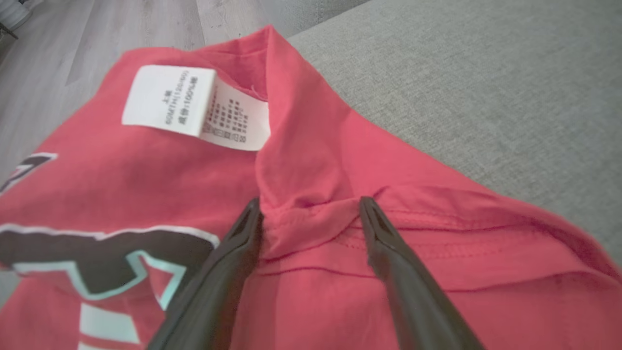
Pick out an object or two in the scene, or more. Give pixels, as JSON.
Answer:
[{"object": "wooden floor", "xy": [121, 29]}]

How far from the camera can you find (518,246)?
3.38 inches

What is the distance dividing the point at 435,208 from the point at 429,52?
10.8cm

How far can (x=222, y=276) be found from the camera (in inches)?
2.64

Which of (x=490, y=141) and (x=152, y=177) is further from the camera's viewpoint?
(x=490, y=141)

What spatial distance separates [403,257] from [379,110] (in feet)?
0.301

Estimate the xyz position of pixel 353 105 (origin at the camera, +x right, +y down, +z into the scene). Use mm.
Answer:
(26, -48, 143)

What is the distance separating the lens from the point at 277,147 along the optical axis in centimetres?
9.8

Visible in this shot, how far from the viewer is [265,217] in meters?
0.096

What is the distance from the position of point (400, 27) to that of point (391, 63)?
0.043 m

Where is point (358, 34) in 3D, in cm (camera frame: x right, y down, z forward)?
(3.7, -11.7, 18.2)

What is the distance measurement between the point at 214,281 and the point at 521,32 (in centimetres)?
20.6

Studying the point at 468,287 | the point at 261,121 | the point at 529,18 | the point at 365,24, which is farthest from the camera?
the point at 365,24

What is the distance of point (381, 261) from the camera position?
0.079m

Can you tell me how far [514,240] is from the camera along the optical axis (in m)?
0.087

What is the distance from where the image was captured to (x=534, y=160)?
0.328ft

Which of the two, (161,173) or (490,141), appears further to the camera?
(490,141)

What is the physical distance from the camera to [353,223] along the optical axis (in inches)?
4.05
